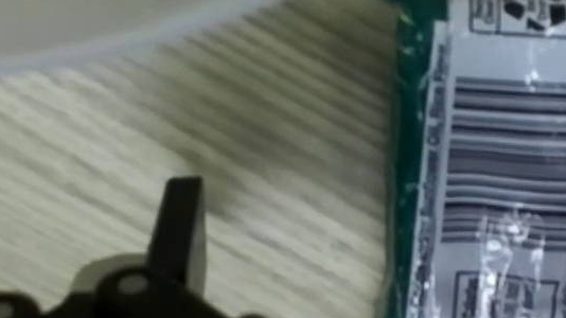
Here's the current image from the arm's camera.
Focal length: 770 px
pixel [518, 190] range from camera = 5.6 inches
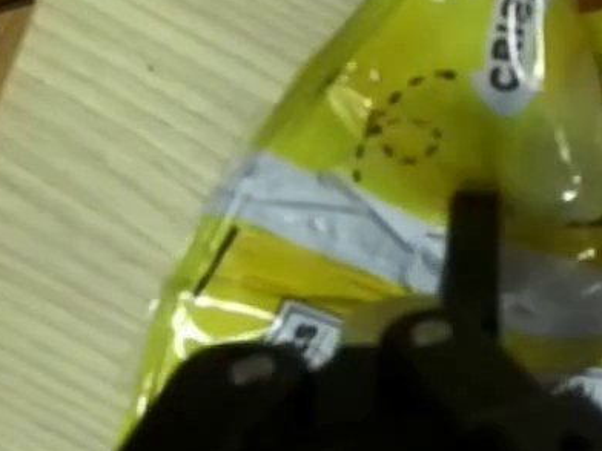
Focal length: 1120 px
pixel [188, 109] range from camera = 9.4 inches
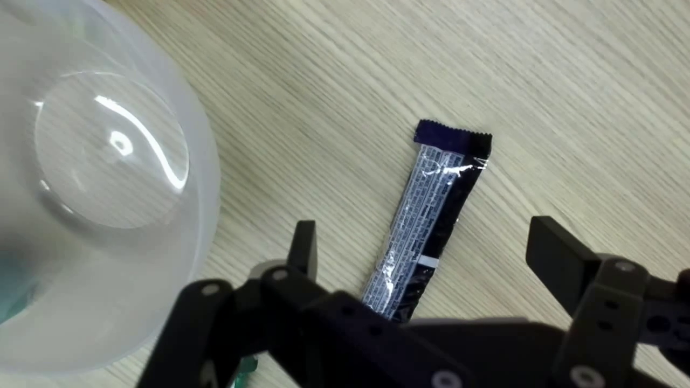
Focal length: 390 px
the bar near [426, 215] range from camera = 9.3 inches
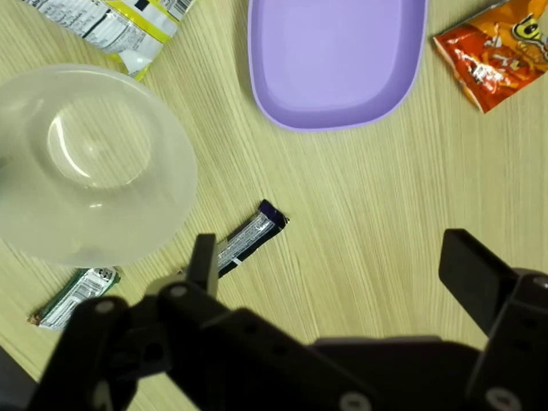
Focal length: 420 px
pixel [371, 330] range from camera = 26.6 inches
